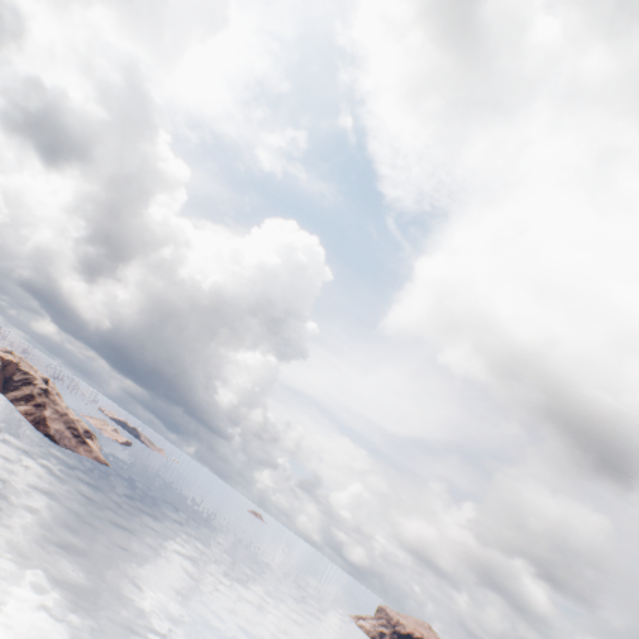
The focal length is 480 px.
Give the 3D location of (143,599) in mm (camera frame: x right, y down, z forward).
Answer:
(-26224, 41530, 65549)

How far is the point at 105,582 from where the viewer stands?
6185 centimetres

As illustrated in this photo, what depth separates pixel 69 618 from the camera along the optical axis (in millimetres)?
47211

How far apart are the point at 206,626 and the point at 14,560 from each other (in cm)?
3586

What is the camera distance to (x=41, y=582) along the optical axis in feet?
164

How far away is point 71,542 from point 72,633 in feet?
81.1

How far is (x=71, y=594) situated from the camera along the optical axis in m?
52.1

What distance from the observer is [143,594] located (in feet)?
220

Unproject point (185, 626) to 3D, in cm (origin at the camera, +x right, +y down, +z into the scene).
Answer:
(-2036, 4626, 6713)

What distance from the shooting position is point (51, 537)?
6312 cm

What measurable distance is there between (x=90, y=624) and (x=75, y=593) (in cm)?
591

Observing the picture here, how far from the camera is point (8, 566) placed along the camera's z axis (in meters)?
48.2

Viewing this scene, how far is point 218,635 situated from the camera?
73008mm

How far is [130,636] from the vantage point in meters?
52.7

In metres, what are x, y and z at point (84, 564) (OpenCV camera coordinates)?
(-33.54, 35.06, 62.38)
